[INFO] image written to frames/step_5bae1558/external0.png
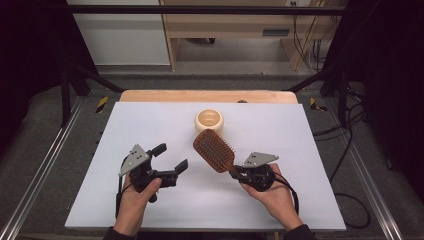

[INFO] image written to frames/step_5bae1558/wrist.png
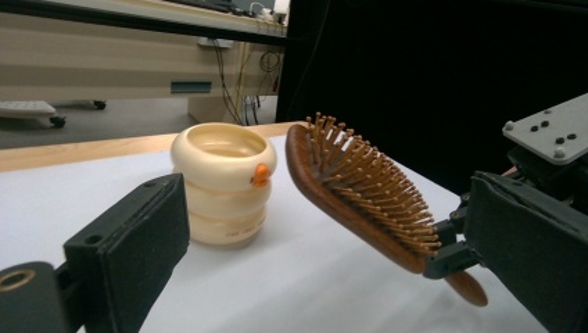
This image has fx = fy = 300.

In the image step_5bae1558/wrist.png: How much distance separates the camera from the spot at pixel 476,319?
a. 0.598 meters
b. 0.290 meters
b.
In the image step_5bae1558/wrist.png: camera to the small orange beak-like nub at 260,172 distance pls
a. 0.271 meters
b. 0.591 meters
a.
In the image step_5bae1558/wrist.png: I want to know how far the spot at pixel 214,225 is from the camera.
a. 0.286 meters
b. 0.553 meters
a.
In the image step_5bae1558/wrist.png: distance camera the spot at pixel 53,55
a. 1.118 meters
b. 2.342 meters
a.
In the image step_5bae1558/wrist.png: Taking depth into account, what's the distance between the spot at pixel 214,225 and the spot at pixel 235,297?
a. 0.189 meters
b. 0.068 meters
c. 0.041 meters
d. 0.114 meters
b.
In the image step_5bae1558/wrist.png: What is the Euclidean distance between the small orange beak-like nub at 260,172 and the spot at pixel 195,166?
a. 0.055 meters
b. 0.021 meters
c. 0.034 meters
a.
